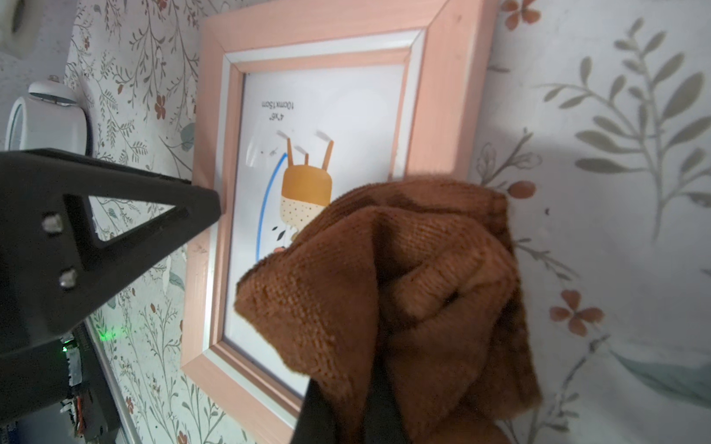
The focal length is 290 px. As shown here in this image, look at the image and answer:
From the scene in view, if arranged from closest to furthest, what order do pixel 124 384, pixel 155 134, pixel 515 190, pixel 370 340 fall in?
pixel 370 340 → pixel 515 190 → pixel 155 134 → pixel 124 384

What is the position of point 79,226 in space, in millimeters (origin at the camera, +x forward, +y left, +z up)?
(118, 114, -2)

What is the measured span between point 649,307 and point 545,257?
27mm

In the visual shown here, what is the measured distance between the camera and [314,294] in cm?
7.3

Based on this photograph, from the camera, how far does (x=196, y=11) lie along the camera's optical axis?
191 mm

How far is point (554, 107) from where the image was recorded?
9.2 centimetres

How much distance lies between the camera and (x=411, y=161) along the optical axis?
0.343ft

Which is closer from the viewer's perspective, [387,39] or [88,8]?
[387,39]

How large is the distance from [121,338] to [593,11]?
0.39 meters

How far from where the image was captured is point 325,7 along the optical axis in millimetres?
114

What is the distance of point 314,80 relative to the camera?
131 millimetres

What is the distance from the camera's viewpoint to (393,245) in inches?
3.63

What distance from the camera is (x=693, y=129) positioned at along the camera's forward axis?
0.08 metres

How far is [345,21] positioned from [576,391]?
0.14 m

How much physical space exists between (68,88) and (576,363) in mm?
467

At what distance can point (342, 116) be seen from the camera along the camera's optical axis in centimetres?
12.4

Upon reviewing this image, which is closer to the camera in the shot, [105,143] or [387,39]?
[387,39]

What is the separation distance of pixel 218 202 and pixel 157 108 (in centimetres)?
13.3

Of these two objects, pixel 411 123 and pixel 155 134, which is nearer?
pixel 411 123

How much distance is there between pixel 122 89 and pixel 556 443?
371mm

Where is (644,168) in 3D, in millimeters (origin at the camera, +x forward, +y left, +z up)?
(83, -81, 14)

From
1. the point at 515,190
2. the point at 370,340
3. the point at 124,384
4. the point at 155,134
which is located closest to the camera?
the point at 370,340

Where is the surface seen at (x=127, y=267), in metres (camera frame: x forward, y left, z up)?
(0.127, 0.101, -0.018)
